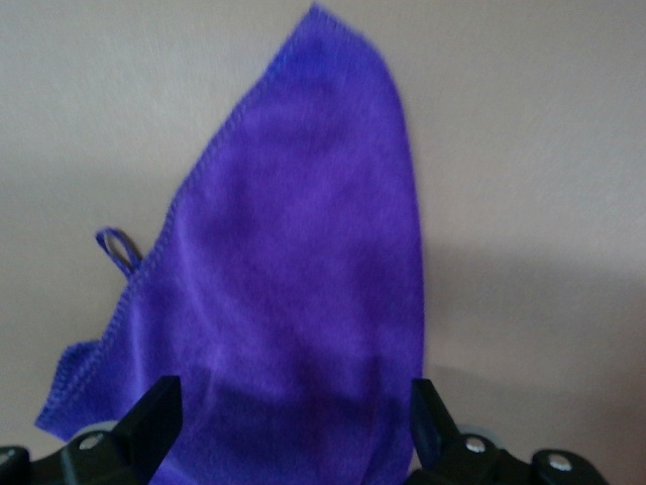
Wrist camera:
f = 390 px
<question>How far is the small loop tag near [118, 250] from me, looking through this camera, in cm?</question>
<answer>17.1 centimetres</answer>
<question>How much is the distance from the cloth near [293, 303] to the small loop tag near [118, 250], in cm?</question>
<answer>8.2 centimetres</answer>
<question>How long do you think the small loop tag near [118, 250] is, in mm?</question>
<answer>22 millimetres</answer>
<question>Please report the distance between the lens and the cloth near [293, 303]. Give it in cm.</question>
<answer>16.1 centimetres</answer>
